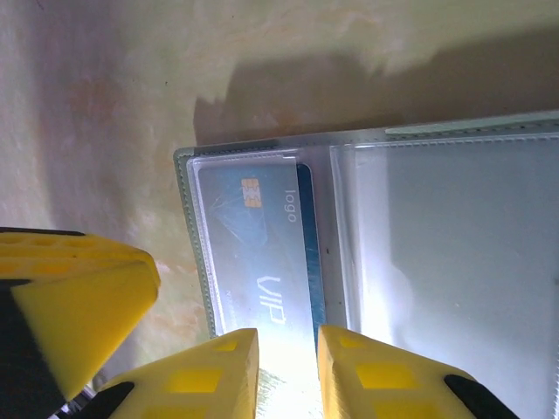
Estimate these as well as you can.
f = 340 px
1. Give me the direct distance from point (89, 374) to point (465, 317).
(1) 0.239 m
(2) 0.109 m
(2)
2. What's the straight distance from point (379, 289) over to point (332, 78)?
(1) 0.040 m
(2) 0.070 m
(2)
3. Please report the distance between the lens and point (465, 317).
(1) 0.149 m
(2) 0.095 m
(2)
4. Tell me if point (100, 292) is farther away than point (170, 58).
(1) No
(2) Yes
(1)
5. How far does the camera sit from point (379, 289)?
(1) 0.109 m
(2) 0.052 m
(1)
6. Point (296, 171) — depth?
(1) 0.263 m
(2) 0.076 m
(3) 0.174 m
(4) 0.115 m
(4)
7. Judging from the image, how far is point (170, 58) from point (296, 171)?
(1) 0.172 m
(2) 0.332 m
(3) 0.089 m
(3)
8. What depth would a depth sensor at the camera report for point (332, 78)?
(1) 0.519 m
(2) 0.239 m
(3) 0.110 m
(3)
